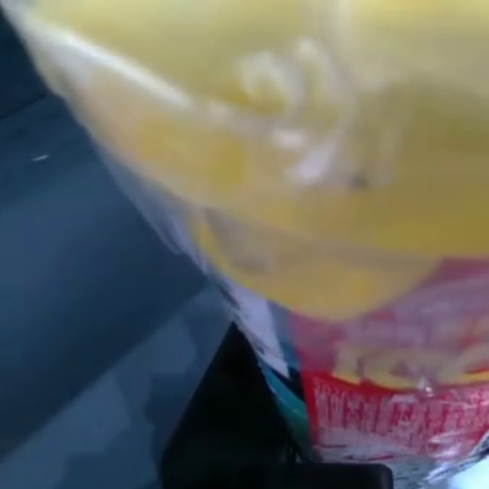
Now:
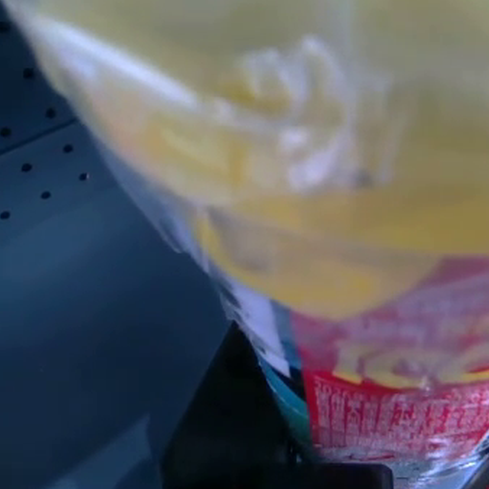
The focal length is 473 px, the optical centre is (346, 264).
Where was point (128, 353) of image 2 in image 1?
[49, 364]
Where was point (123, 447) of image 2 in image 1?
[47, 459]
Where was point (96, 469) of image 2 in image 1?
[18, 485]
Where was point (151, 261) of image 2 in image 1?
[71, 270]
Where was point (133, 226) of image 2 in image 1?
[52, 238]
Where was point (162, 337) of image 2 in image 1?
[86, 344]
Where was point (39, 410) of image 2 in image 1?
out of view
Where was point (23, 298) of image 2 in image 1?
out of view
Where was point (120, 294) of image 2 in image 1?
[40, 306]
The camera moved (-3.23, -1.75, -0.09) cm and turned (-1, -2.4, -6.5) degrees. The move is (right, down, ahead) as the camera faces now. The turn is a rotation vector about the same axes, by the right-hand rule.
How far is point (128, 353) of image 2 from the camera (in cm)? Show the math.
Match in image 1: (49, 364)
Lens distortion: small
With the camera's turn undone = (49, 364) rotated by (1, 2.4, 6.5) degrees = (68, 321)
Parallax in x = 68 - 128 = -60 px
Pixels from centre = 68 - 346 = -278 px
Depth = (focal length × move right - pixels from centre × move ahead) / parallax = (473 × (-3.23) - (-278) × (-0.09)) / (-60) = (-1527.79 - 25.02) / (-60) = -1552.81 / (-60) = 25.9 cm
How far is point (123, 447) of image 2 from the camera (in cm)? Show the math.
Match in image 1: (47, 459)
Lens distortion: small
With the camera's turn undone = (47, 459) rotated by (1, 2.4, 6.5) degrees = (57, 412)
Parallax in x = 57 - 123 = -66 px
Pixels from centre = 57 - 346 = -289 px
Depth = (focal length × move right - pixels from centre × move ahead) / parallax = (473 × (-3.23) - (-289) × (-0.09)) / (-66) = (-1527.79 - 26.01) / (-66) = -1553.8 / (-66) = 23.5 cm
